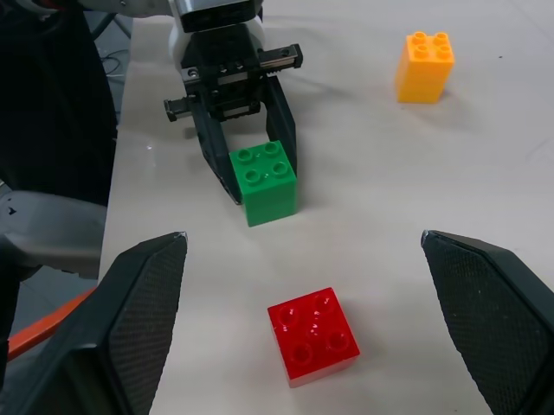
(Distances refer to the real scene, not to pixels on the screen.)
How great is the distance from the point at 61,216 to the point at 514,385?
0.461m

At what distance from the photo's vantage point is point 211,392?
0.498 ft

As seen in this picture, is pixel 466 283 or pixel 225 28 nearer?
pixel 466 283

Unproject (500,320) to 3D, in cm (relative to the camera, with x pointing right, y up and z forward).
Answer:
(4.7, -2.3, 6.9)

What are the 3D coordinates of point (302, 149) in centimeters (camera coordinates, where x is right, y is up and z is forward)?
(2.0, 3.8, 22.7)

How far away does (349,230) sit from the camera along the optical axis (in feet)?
0.639

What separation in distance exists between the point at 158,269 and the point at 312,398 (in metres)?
0.107

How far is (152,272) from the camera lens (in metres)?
0.075

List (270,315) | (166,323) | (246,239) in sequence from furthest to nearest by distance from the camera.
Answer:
(246,239) > (270,315) > (166,323)

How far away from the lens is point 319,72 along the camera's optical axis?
272 millimetres

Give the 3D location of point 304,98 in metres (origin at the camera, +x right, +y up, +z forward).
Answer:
(0.024, 0.081, 0.255)

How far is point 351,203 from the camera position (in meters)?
0.204

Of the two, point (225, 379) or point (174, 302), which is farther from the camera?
point (225, 379)

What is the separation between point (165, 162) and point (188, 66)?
0.063m

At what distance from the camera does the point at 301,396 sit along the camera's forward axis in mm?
148

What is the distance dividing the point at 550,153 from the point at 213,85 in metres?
0.223

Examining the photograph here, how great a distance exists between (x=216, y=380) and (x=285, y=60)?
0.183 meters

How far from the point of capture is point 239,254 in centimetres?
19.0

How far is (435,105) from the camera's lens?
24.9 centimetres

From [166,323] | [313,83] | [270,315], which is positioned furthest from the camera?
[313,83]

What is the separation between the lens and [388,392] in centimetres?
14.3

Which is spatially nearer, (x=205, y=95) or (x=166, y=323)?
(x=166, y=323)

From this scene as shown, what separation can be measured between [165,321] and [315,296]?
8.1 centimetres
